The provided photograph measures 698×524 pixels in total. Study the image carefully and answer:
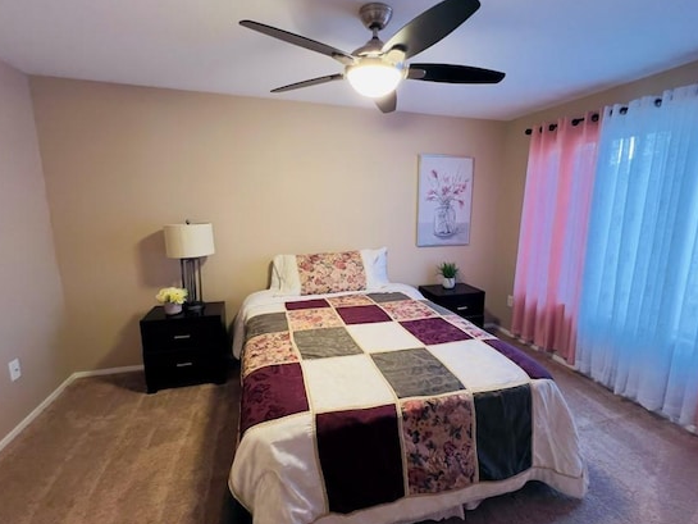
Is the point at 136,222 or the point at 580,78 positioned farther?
the point at 136,222

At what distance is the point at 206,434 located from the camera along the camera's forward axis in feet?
7.10

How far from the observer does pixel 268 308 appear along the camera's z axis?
2627 millimetres

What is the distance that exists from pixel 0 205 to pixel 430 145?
10.9 feet

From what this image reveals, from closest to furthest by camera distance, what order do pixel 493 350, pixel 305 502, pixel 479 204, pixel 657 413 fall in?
pixel 305 502 → pixel 493 350 → pixel 657 413 → pixel 479 204

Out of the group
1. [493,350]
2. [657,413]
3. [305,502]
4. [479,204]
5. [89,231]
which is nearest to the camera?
[305,502]

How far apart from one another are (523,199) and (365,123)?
1.73 metres

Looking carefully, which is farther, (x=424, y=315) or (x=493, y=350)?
(x=424, y=315)

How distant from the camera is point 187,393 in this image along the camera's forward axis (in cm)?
263

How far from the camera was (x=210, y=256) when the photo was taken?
3.04m

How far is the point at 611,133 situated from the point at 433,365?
2.22 m

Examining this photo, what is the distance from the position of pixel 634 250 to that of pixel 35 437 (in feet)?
13.4

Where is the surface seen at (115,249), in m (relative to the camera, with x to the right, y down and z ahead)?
(-1.85, -0.10, 2.84)

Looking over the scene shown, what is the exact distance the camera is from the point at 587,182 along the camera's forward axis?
105 inches

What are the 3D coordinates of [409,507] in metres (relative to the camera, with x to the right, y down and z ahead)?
(0.25, 1.01, 1.40)

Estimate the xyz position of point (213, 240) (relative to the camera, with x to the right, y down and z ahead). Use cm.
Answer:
(-111, -18, 290)

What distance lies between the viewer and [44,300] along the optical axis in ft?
8.40

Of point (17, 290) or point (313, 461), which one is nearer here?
point (313, 461)

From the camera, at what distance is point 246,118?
2.95m

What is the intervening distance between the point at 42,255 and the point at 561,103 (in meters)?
4.28

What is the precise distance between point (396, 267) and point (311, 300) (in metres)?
1.13

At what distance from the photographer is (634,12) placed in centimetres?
155

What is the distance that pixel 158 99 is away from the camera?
2.76 meters
